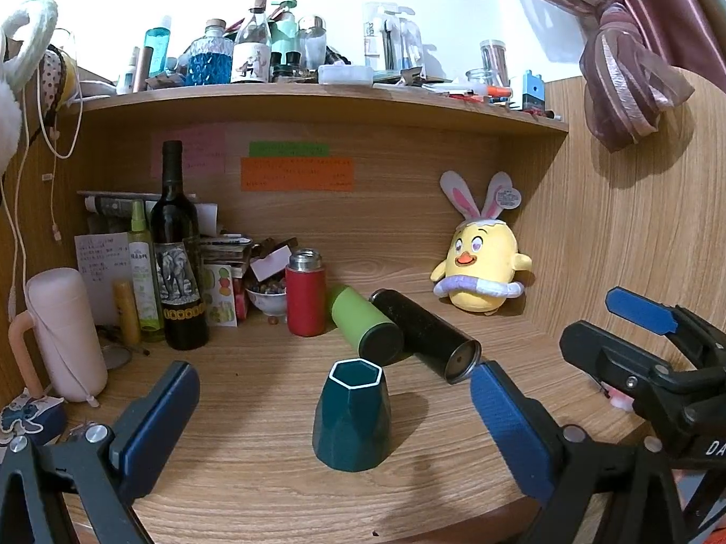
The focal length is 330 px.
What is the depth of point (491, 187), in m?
0.605
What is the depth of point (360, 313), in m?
0.452
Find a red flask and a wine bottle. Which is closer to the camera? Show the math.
Red flask: pixel (304, 271), depth: about 47.2 cm
Wine bottle: pixel (174, 228), depth: about 39.1 cm
Compare the depths: 39.1 < 47.2
Closer: wine bottle
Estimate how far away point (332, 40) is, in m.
0.524
